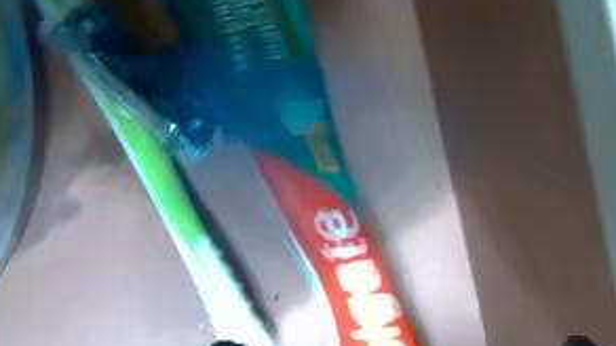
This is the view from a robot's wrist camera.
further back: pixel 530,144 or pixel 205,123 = pixel 205,123
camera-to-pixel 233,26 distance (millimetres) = 152
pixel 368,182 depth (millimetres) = 173
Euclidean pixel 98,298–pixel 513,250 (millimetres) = 98
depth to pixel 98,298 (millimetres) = 170
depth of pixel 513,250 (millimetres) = 137
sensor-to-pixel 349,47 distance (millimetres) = 169
